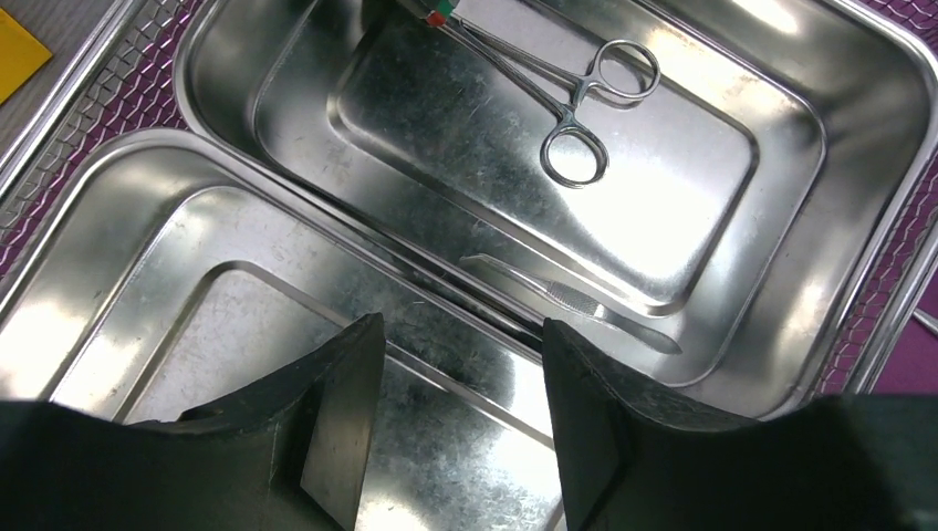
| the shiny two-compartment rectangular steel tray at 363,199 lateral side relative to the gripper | left |
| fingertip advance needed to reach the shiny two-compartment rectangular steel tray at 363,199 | 6.7 cm |
